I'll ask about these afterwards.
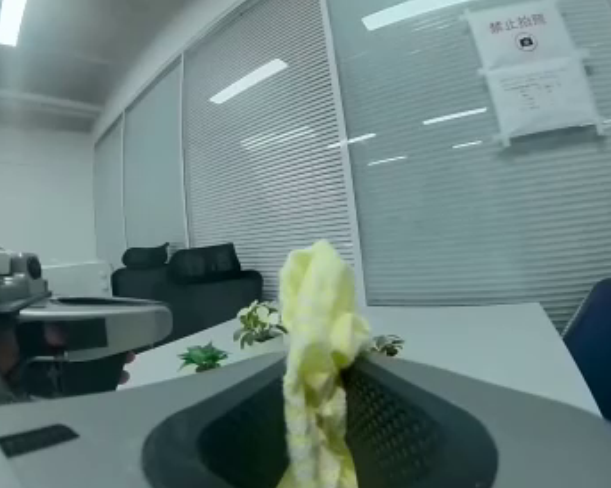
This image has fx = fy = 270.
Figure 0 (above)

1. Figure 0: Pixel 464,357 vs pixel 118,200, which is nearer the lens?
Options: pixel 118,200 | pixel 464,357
pixel 464,357
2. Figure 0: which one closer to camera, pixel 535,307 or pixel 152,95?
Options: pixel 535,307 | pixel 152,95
pixel 535,307
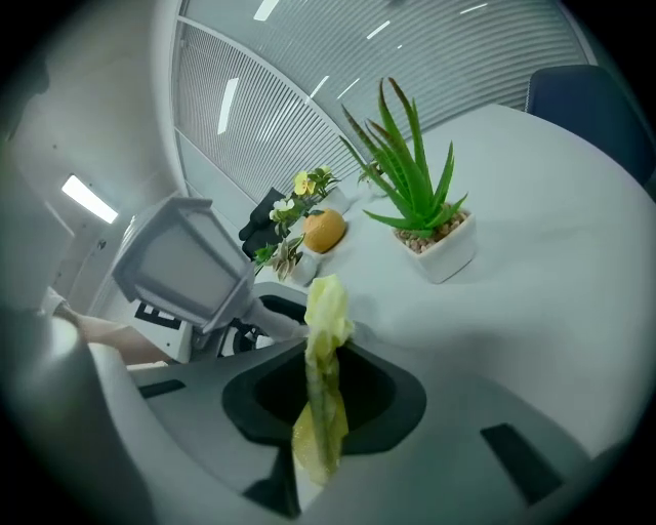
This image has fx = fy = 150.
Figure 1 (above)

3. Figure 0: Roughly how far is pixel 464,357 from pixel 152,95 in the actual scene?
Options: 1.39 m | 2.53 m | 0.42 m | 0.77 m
2.53 m
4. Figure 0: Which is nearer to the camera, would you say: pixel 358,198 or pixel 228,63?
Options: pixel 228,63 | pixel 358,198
pixel 358,198
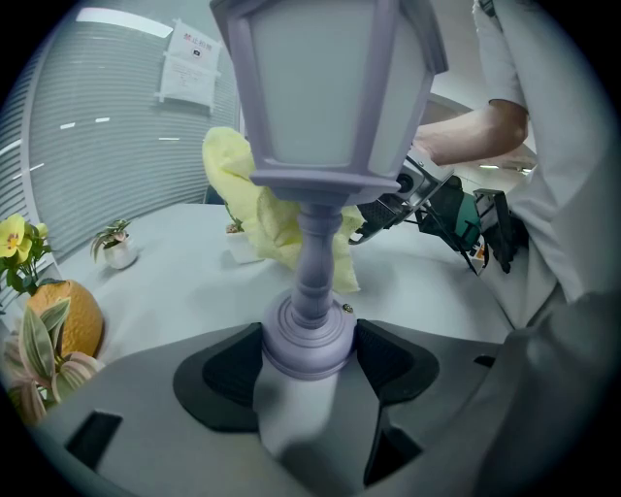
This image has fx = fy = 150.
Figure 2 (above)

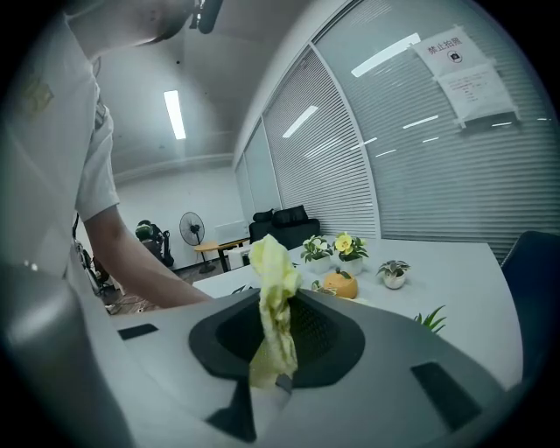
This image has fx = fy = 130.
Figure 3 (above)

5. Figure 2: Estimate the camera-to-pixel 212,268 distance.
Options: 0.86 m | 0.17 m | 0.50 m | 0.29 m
0.17 m
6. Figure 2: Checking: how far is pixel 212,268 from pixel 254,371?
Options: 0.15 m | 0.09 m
0.15 m
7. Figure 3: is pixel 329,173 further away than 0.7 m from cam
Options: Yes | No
Yes
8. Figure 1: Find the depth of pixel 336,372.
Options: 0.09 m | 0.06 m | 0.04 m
0.09 m
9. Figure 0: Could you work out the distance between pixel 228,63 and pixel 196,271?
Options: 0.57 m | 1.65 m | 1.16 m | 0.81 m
1.16 m
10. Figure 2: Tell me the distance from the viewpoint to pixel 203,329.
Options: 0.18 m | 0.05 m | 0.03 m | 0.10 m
0.10 m
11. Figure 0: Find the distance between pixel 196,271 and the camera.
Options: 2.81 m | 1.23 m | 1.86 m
1.23 m
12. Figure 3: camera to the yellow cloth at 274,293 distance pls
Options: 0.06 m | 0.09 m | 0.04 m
0.09 m
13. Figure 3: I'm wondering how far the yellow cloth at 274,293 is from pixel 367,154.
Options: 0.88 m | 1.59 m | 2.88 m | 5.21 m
0.88 m
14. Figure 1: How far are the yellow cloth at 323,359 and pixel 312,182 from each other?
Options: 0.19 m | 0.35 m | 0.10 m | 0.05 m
0.35 m
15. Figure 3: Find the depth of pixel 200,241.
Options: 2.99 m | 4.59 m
2.99 m
